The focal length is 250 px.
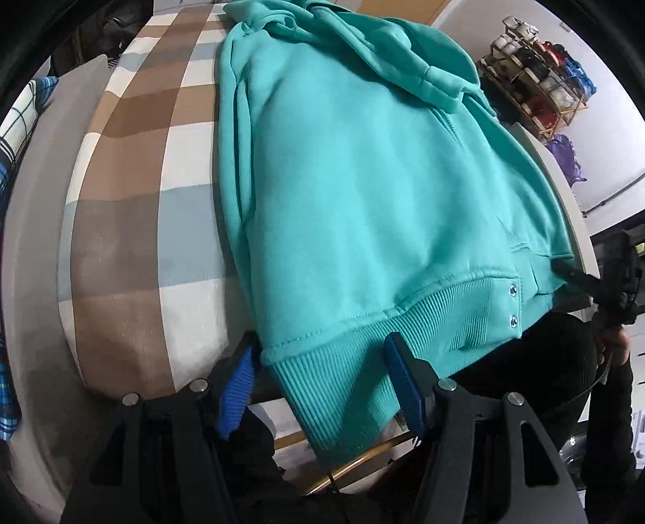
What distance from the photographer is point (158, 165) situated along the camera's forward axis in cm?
9.8

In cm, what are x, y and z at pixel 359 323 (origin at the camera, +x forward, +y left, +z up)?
(10.5, -1.6, -2.1)

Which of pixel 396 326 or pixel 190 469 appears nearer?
pixel 190 469

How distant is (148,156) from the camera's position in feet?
0.31

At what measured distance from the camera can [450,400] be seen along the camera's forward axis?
0.06m

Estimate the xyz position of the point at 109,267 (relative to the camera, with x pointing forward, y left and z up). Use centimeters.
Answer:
(8.4, 9.8, 0.4)

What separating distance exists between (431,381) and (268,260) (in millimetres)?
76

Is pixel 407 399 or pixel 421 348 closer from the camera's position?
pixel 407 399

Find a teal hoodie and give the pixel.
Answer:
[355, 181]

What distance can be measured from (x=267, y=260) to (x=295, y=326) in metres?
0.03

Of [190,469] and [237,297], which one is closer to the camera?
[190,469]

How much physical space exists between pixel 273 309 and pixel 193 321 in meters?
0.04

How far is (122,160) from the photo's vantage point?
3.48 inches

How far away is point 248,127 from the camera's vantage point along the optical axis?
109mm

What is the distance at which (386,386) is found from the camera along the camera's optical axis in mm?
101

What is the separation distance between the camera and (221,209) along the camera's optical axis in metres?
0.11

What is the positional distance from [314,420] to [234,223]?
9.2cm

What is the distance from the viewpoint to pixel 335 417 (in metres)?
0.09
